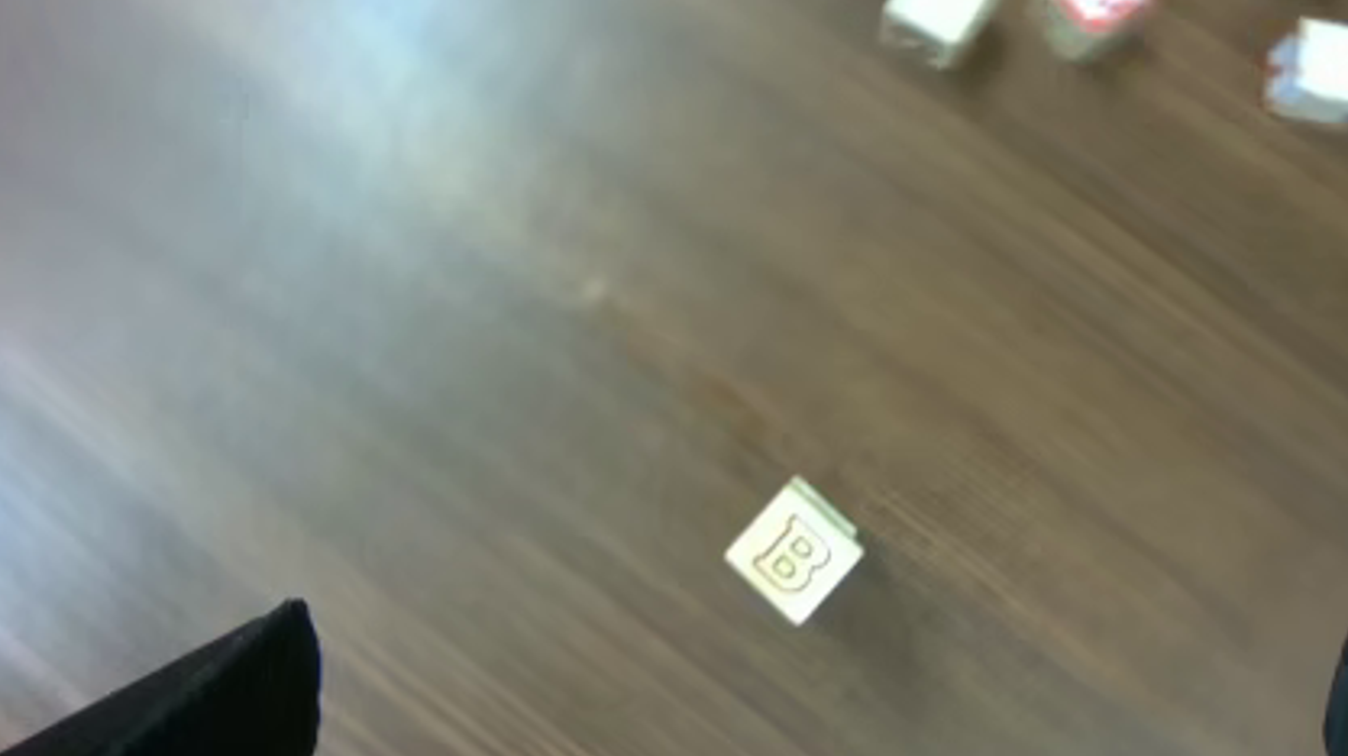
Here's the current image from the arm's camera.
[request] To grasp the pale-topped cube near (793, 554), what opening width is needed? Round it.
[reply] ~0.04 metres
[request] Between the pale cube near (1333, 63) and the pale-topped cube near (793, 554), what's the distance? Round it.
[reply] ~0.28 metres
